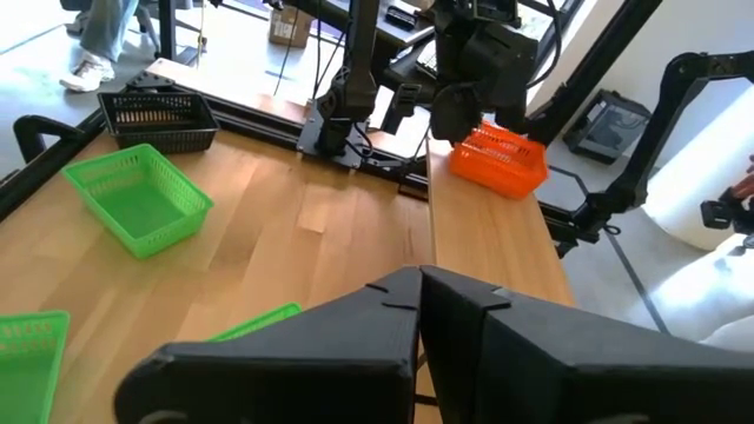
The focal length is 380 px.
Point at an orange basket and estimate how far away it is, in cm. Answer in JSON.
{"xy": [485, 165], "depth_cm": 58.6}
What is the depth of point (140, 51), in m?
2.34
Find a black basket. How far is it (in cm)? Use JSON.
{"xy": [166, 121], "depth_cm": 68.2}
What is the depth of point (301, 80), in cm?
258.0
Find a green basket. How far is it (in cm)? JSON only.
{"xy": [143, 198], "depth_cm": 56.3}
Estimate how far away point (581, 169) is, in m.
3.12
